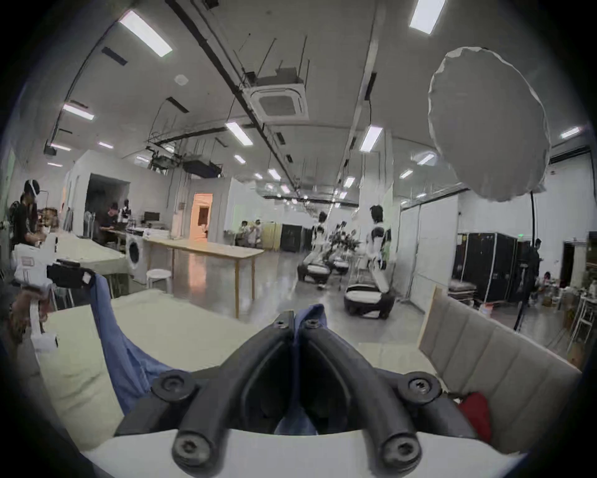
[request] Depth reading at the point at (185,128)?
Options: 5.35 m | 9.33 m
[reply] 5.35 m
[request] How far does the point at (383,320) lie from the point of view of this shot?
Options: 0.49 m | 1.27 m | 0.79 m | 2.06 m
[reply] 2.06 m
[request] The point at (281,133) is how far from the camera?
Options: 13.95 m | 2.93 m | 6.39 m | 1.34 m
[reply] 6.39 m
[request] how far away is the point at (235,166) from the camera in this shot
Options: 7.55 m | 14.16 m | 4.02 m | 26.58 m
[reply] 7.55 m
[request] Relative to the camera, is the point at (174,247) nearer than the point at (353,286)?
Options: No | Yes
[reply] Yes
